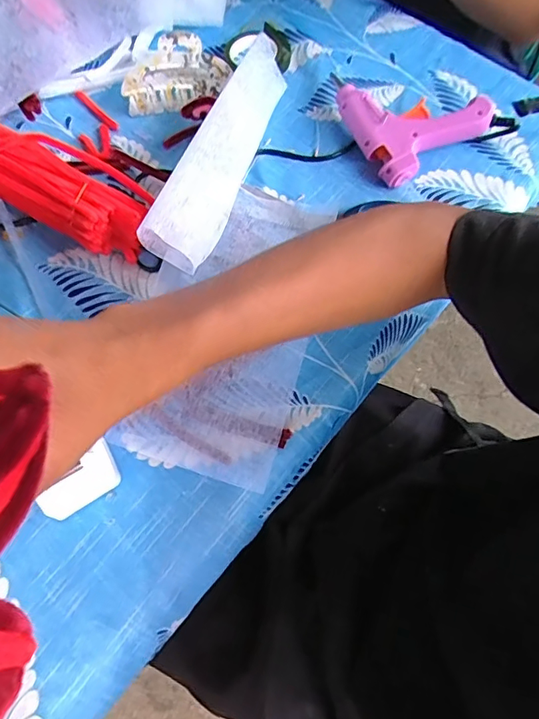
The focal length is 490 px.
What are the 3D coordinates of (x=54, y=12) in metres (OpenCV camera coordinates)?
(-0.169, -0.274, 0.384)

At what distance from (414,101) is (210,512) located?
42.4cm

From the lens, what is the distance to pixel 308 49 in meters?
0.479

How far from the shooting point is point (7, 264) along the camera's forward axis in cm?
38.8

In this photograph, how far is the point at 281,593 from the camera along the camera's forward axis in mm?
476

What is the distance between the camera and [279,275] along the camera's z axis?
251mm

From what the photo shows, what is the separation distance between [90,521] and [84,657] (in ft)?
0.254

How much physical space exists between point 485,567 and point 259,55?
1.458 feet

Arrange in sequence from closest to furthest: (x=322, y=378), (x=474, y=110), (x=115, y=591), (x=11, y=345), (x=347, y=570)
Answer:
(x=11, y=345) < (x=115, y=591) < (x=322, y=378) < (x=474, y=110) < (x=347, y=570)

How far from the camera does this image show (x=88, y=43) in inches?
16.26

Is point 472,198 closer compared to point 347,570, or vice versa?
point 472,198

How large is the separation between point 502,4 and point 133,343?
73.1 cm

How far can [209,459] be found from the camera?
1.086 ft

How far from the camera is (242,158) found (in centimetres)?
41.0

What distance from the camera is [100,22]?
1.385ft

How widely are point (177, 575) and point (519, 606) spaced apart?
207mm

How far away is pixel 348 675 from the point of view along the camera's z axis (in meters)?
0.425

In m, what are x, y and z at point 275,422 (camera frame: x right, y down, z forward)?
(0.004, 0.044, 0.342)

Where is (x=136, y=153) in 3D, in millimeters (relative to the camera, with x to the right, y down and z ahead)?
(-120, -186, 438)

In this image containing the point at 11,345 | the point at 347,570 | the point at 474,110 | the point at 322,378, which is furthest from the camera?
the point at 347,570

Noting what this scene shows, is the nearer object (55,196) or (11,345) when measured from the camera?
(11,345)

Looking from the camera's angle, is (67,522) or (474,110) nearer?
(67,522)

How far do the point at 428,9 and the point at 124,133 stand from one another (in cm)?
40.4
